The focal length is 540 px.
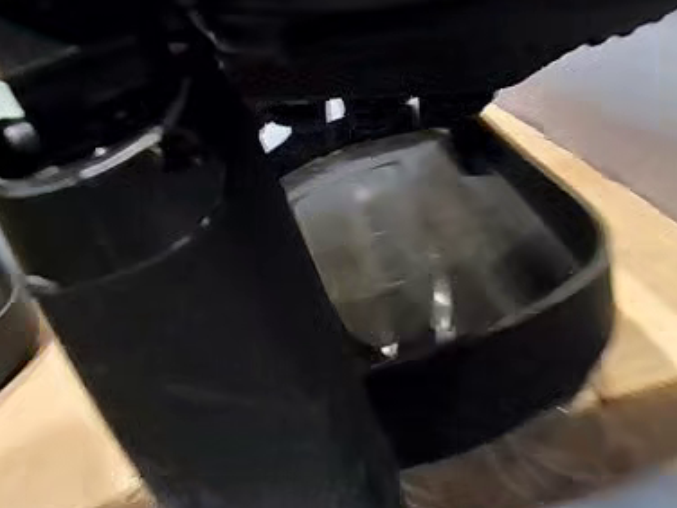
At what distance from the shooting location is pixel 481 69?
0.211ft

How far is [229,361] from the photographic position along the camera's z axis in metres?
0.060

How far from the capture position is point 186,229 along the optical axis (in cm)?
5.4

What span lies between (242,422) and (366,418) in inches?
0.74

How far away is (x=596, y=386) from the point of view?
15.5 cm

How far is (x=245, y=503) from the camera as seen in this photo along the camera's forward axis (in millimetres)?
71

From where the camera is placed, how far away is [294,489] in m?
0.071

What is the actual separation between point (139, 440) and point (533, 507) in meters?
0.137

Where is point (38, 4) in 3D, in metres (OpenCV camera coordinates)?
(-0.029, -0.024, 0.050)

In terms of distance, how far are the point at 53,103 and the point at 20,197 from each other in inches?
0.39

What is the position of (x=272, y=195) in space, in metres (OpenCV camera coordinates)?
(-0.008, -0.007, 0.063)

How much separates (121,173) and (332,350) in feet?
0.112

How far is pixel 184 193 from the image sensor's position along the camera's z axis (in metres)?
0.053

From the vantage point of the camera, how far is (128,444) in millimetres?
64

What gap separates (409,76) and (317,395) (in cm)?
4.0

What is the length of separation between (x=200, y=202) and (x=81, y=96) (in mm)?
16

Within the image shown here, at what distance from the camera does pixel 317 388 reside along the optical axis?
67mm

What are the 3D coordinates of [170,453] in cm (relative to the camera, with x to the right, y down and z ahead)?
(-2.0, 2.4, 6.5)
